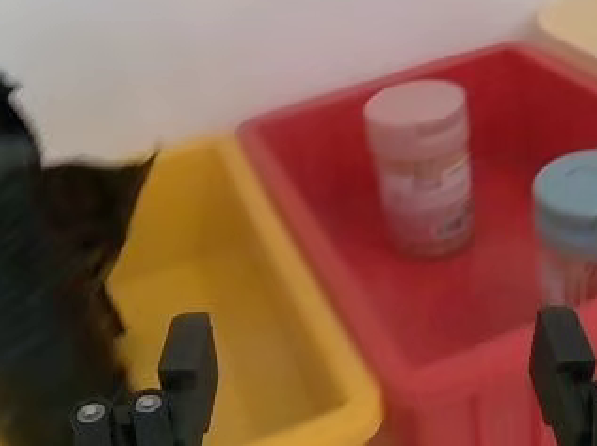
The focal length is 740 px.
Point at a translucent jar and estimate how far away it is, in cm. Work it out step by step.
Position in the image: (419, 132)
Opposite edges: (413, 81), (428, 255)
Size in the image = √((428 − 413)² + (255 − 81)²) = 175 px
Physical size ≈ 9.2 cm
Depth = focal length × physical size ÷ size in the image = 740 × 9.2 ÷ 175 = 38.9 cm
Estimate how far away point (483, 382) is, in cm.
23.7
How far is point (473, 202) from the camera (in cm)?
44.4
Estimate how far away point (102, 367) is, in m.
0.220
